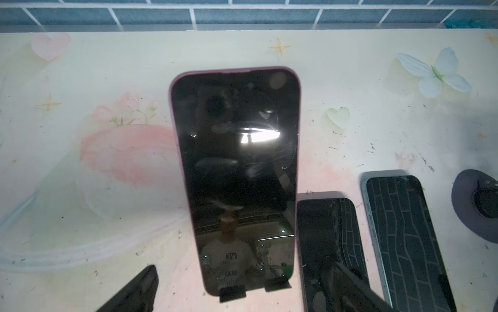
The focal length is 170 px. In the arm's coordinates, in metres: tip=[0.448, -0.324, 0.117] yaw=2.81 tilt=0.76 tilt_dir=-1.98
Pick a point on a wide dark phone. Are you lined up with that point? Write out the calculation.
Wide dark phone: at (236, 109)
Going straight down, the gripper lands at: (237, 261)
Gap right in the picture ≈ -0.006 m
Gap up in the picture ≈ 0.077 m
Picture right, in the arm's axes = (cos(yaw), sin(yaw)) = (cos(2.81), sin(2.81)) = (-0.946, 0.326)
Picture up, in the arm's axes = (-sin(yaw), cos(yaw)) = (-0.326, -0.946)
Move = gap right · picture right + gap up · picture up = -0.006 · (-0.946, 0.326) + 0.077 · (-0.326, -0.946) = (-0.019, -0.075) m
Goal = tip + move = (0.448, -0.324) + (-0.019, -0.075) = (0.429, -0.399) m
Length of the move = √((-0.019)² + (-0.075)²) = 0.077 m
Lined up (within 0.02 m)? 0.077 ≥ 0.02, so no
